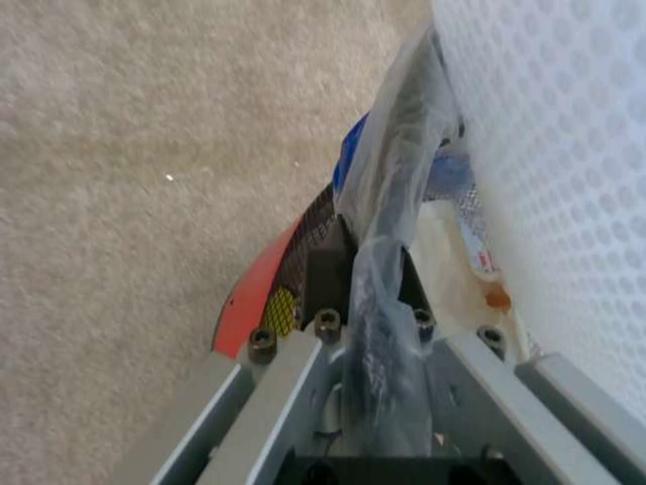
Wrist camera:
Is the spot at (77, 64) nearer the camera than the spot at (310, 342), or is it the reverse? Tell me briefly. It's the spot at (310, 342).
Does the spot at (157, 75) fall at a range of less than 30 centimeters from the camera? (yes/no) no
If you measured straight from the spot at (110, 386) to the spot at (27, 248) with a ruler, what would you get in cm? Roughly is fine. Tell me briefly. Best guess: 12 centimeters.
